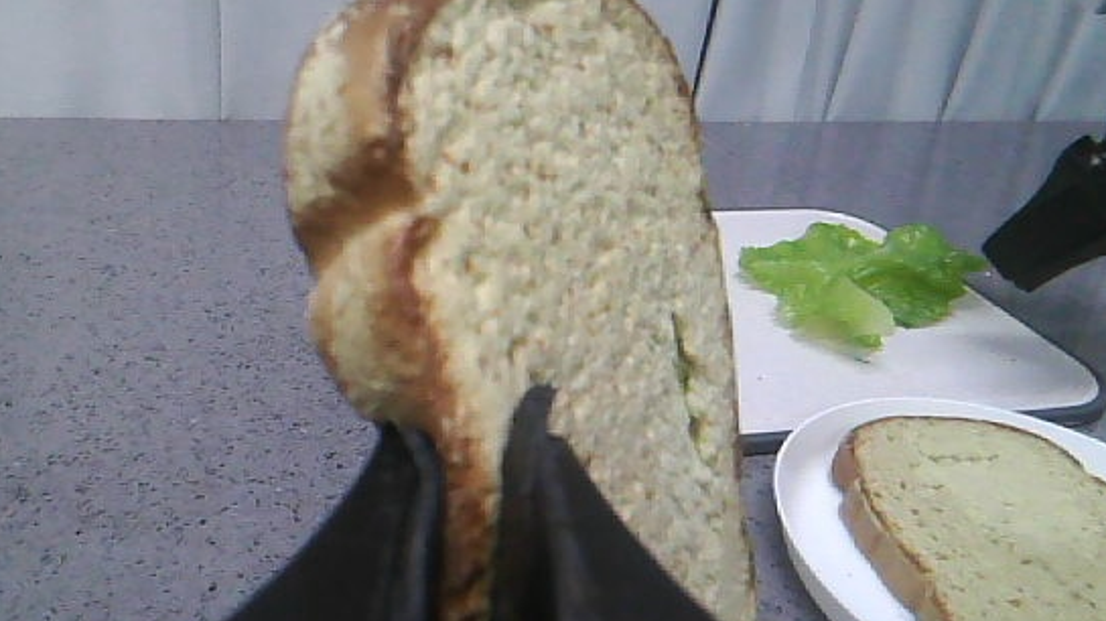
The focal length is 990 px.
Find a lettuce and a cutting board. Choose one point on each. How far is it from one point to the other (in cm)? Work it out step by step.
Lettuce: at (849, 289), depth: about 52.7 cm
Cutting board: at (979, 356), depth: about 52.5 cm
Offset across the image: about 7.5 cm
Depth offset = 52.7 - 52.5 = 0.2 cm
Straight-line distance = sqrt(offset across the image^2 + depth offset^2) = sqrt(7.5^2 + 0.2^2) = 7.5 cm
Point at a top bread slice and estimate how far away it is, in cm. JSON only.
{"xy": [979, 518], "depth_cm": 36.9}
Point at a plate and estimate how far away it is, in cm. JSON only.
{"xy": [839, 575], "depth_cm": 35.9}
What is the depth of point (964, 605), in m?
0.33
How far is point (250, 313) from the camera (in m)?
0.50
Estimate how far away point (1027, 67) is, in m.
0.95
